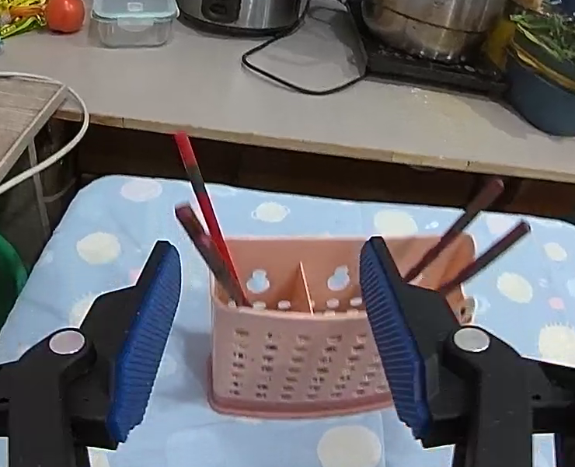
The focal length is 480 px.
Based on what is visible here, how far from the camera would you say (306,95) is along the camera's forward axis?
70.1 centimetres

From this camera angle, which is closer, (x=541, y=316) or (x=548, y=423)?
(x=548, y=423)

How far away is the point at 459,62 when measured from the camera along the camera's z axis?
0.786 m

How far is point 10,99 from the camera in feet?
1.712

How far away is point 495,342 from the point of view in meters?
0.082

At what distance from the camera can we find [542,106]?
0.724 metres

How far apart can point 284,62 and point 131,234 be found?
1.442 feet

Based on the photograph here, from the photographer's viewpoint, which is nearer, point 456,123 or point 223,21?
point 456,123

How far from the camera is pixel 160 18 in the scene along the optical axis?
705 mm

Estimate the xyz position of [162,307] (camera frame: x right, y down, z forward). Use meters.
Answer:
(-0.029, 0.018, 0.111)

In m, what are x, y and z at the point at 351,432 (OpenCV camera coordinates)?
(0.053, 0.167, 0.370)

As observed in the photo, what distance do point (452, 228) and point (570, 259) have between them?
38.0 cm

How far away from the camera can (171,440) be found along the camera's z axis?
344mm

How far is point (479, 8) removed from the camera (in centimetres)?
70.3

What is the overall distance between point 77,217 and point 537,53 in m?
0.737

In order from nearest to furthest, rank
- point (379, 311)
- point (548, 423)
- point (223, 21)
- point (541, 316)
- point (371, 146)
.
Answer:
point (548, 423)
point (379, 311)
point (541, 316)
point (371, 146)
point (223, 21)

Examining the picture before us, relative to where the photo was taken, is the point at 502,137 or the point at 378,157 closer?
the point at 378,157

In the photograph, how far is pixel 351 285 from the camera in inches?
14.34

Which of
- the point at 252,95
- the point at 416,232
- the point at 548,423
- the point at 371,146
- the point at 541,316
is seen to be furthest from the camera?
the point at 252,95

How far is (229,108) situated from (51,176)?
0.331m

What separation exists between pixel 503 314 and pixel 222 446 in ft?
1.032

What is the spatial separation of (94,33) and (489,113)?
0.730 metres

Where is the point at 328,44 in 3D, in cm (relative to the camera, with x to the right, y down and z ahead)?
(8.2, -36.5, 87.6)
